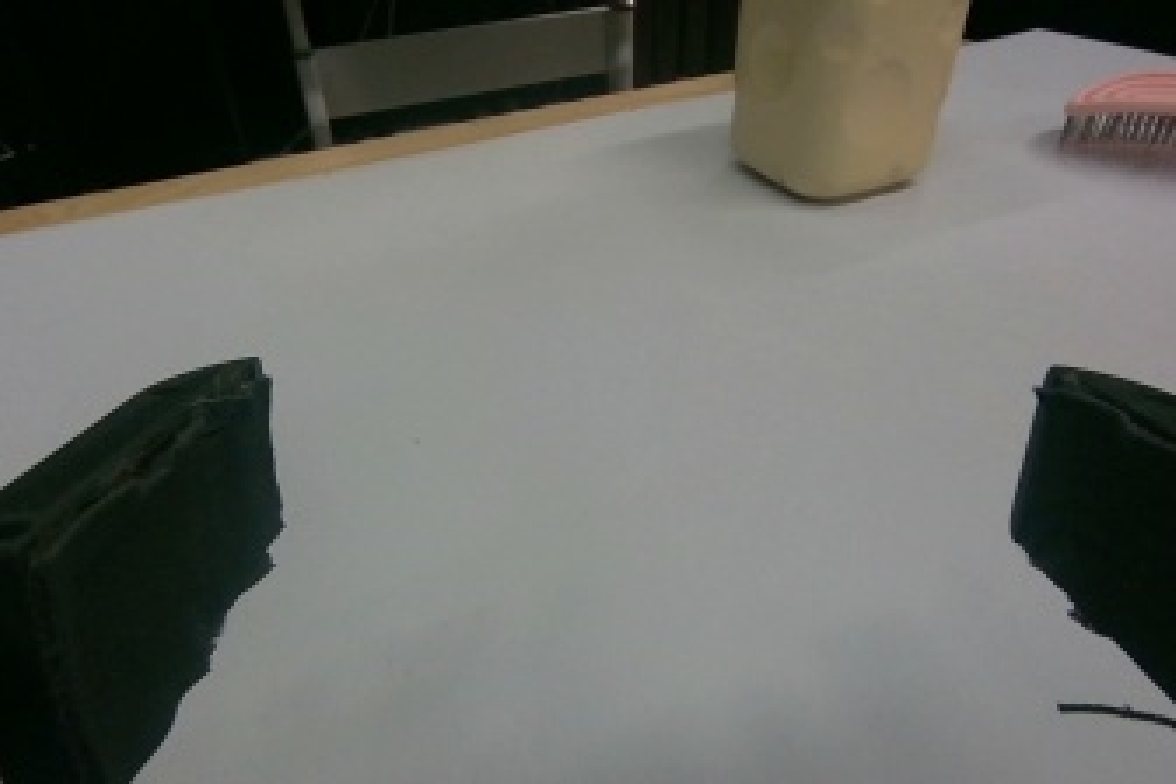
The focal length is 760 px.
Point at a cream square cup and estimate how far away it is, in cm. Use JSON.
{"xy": [855, 8], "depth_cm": 31.7}
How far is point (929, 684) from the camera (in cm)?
17.2
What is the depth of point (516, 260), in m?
0.340
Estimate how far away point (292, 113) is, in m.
1.689
